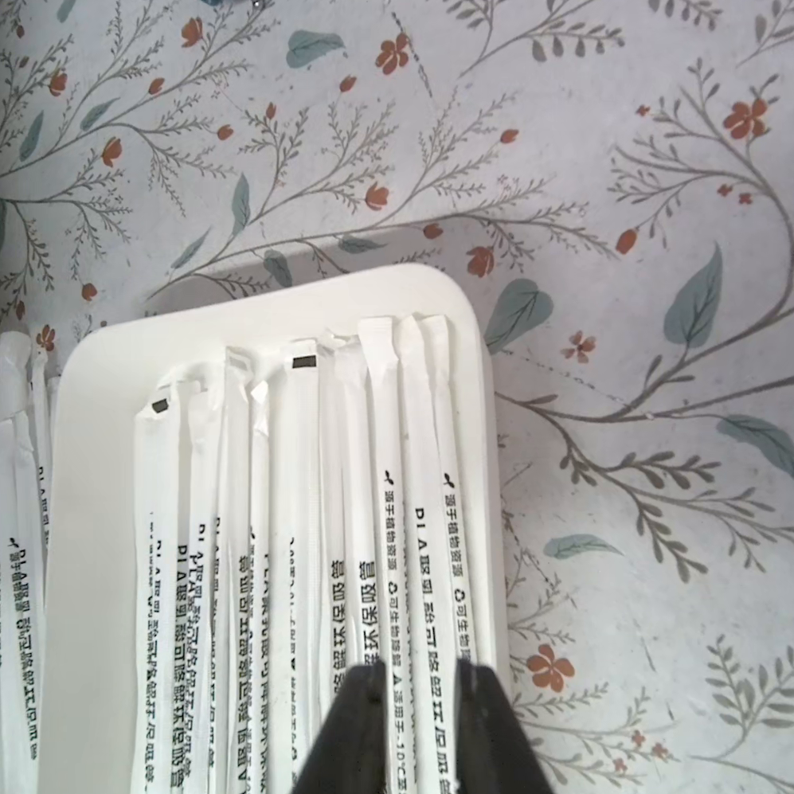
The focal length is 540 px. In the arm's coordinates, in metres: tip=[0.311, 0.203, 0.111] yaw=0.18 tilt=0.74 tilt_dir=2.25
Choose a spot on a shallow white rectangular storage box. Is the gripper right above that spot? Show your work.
Shallow white rectangular storage box: at (124, 356)
Where the gripper would land: (536, 601)
Error right in the image: about -0.168 m
Error up in the image: about 0.089 m
Image right, in the arm's axes = (cos(yaw), sin(yaw)) = (cos(0.18), sin(0.18)) = (0.984, 0.179)
Image up, in the arm's axes = (-sin(yaw), cos(yaw)) = (-0.179, 0.984)
Move = error right * image right + error up * image up = -0.168 * (0.984, 0.179) + 0.089 * (-0.179, 0.984) = (-0.181, 0.058) m
New position = tip + move = (0.311, 0.203) + (-0.181, 0.058) = (0.130, 0.261) m
Length of the move = sqrt((-0.181)^2 + 0.058^2) = 0.190 m
Lined up (within 0.02 m)? 0.190 >= 0.02, so no
